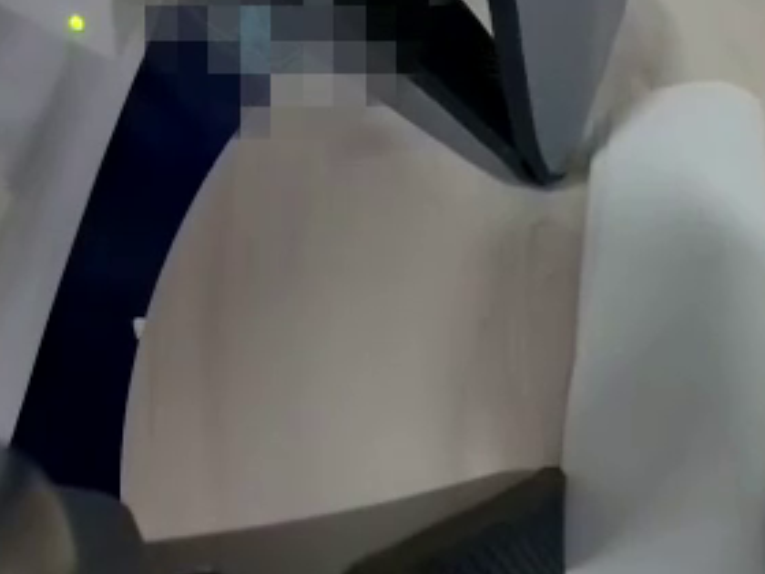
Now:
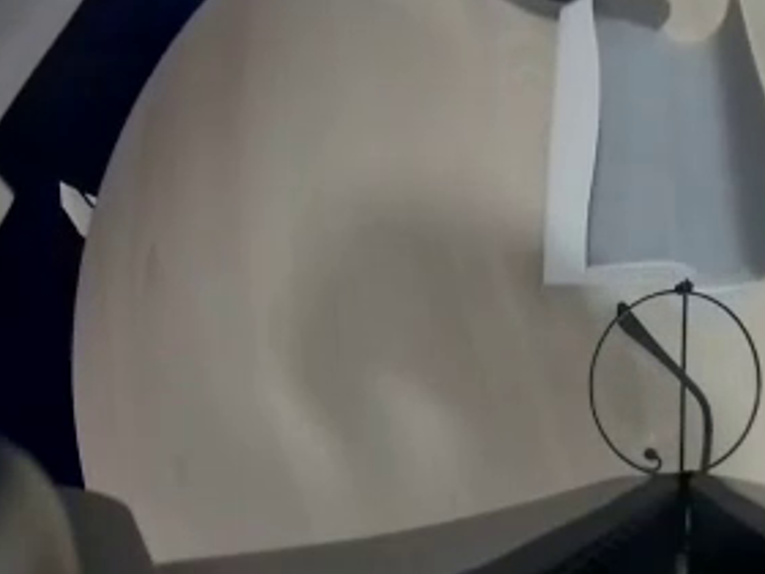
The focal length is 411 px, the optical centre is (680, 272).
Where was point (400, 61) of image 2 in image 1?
[372, 270]
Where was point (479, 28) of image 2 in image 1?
[473, 198]
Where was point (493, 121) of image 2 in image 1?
[489, 357]
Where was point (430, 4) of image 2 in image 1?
[412, 170]
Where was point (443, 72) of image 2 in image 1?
[424, 281]
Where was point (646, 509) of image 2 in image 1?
on the gripper
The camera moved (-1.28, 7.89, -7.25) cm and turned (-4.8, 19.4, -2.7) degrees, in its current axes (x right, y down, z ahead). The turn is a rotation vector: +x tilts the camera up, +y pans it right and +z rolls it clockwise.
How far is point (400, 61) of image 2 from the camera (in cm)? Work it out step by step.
Match in image 1: (372, 270)
Lens distortion: too large to triangulate
Depth ≈ 15.0 cm
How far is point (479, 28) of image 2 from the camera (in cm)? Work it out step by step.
Match in image 1: (473, 198)
Lens distortion: too large to triangulate
Depth ≈ 17.3 cm
